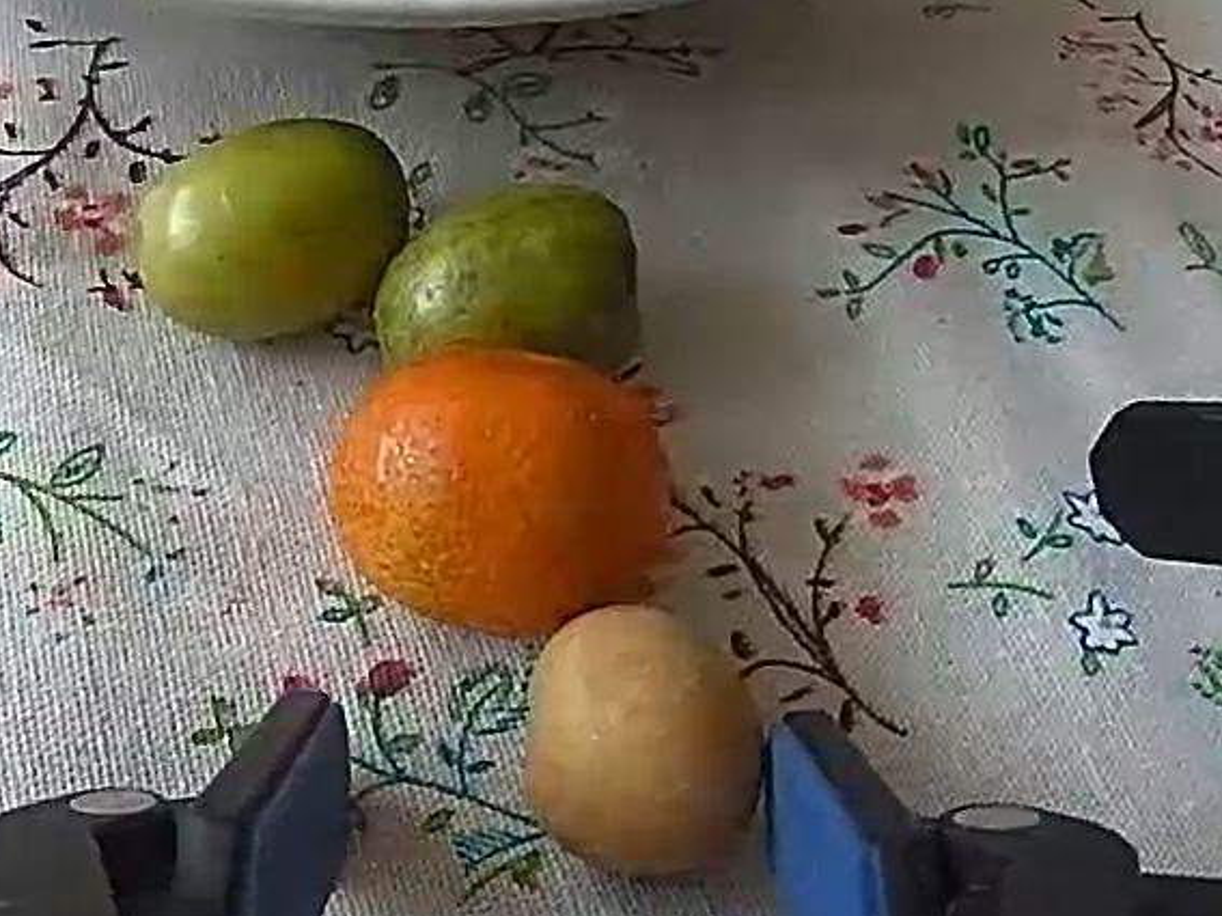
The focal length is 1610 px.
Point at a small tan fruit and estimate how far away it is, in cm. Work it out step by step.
Position in the image: (643, 740)
Edges: (644, 602), (644, 880)
Size in the image = 880 - 602 = 278 px
Physical size ≈ 2.8 cm
Depth = focal length * physical size / size in the image = 1610 * 2.8 / 278 = 16.2 cm
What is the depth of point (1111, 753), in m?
0.180
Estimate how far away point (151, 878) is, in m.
0.103
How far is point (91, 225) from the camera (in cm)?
20.9
